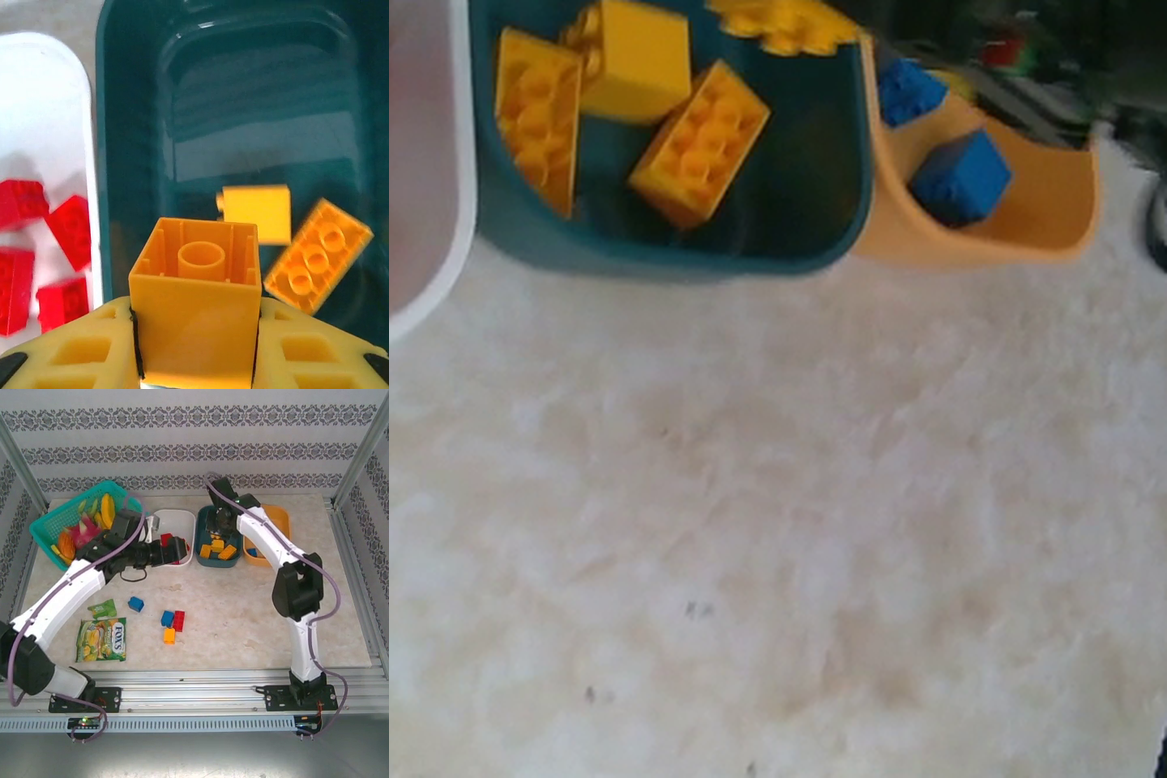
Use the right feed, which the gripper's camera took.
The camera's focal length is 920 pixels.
Would you mind estimating how wide the teal tub yellow bricks at (x=698, y=138) is?
(A) 2 cm (B) 4 cm
B
the depth at the orange tub blue bricks at (x=962, y=173)?
(A) 94 cm (B) 45 cm (C) 195 cm
B
How far back from the lens is the teal tub yellow bricks at (x=698, y=138)?
(A) 37 cm (B) 172 cm (C) 17 cm (D) 80 cm
A
